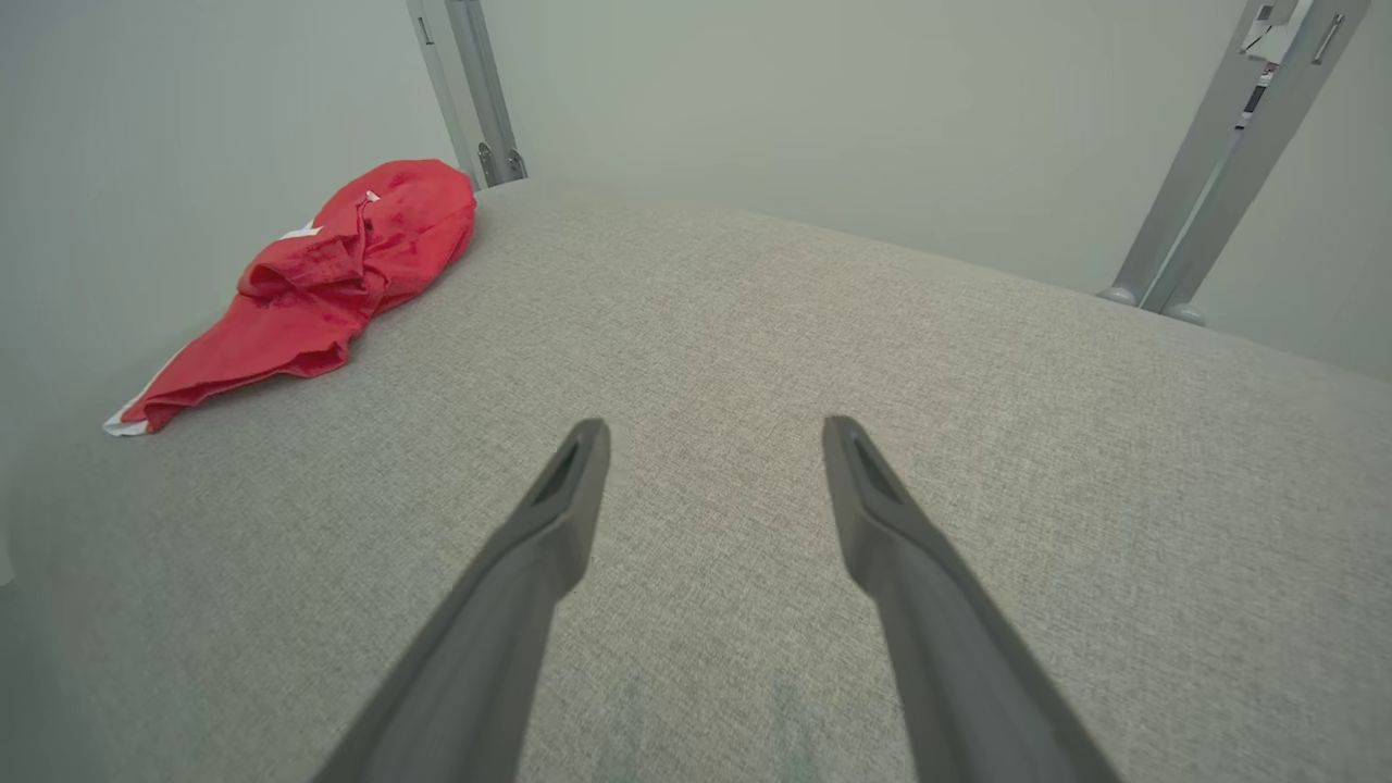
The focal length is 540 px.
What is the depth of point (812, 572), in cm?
19.5
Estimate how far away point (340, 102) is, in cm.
70.9
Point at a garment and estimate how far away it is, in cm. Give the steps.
Location: (317, 282)
Edges: (249, 263), (343, 364)
Apparent span = sqrt((343 - 249)**2 + (364 - 263)**2) = 138 px
True span ~ 7.9 cm
Depth = focal length * true span / apparent span = 540 * 7.9 / 138 = 30.9 cm
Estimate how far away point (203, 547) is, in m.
0.234
